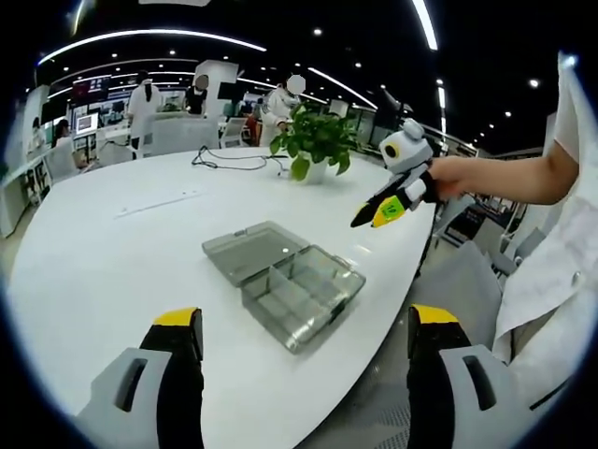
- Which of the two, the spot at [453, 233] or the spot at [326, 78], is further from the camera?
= spot at [326, 78]
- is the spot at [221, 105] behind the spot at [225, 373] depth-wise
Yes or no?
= yes
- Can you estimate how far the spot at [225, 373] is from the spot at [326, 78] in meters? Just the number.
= 5.74
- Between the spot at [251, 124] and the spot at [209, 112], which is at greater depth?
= spot at [251, 124]
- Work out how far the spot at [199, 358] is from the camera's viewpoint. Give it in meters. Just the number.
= 0.07
